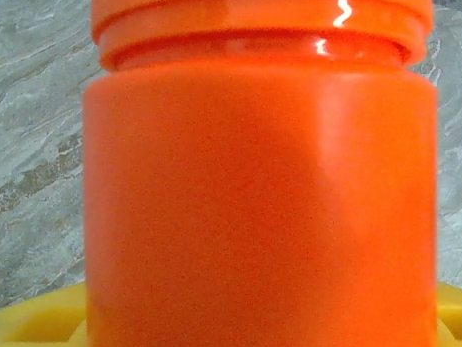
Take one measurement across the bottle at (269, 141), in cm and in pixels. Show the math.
True span ~ 5.0 cm
Endpoints: (85, 141), (436, 141)
Apparent span = 436 - 85 = 351 px
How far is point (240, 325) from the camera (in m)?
0.05
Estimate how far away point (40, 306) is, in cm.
6.8
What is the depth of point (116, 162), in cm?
5.1
